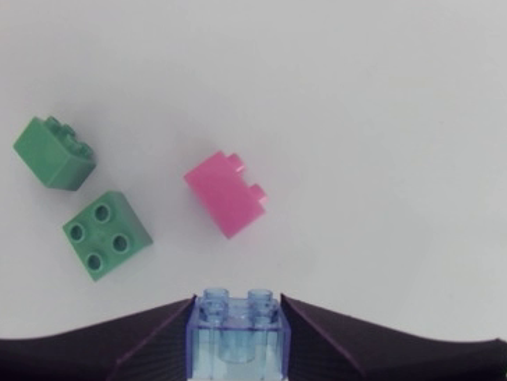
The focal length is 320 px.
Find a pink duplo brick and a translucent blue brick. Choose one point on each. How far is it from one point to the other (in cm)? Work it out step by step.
Pink duplo brick: pixel (231, 198), depth ≈ 12.7 cm
Translucent blue brick: pixel (237, 327), depth ≈ 8.9 cm
Gap across the image ≈ 4.0 cm
Depth gap = 12.7 − 8.9 = 3.8 cm
Distance = √(gap across the image² + depth gap²) = √(4.0² + 3.8²) = 5.5 cm
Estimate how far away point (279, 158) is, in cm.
15.7
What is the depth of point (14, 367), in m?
0.04
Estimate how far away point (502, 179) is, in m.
0.17
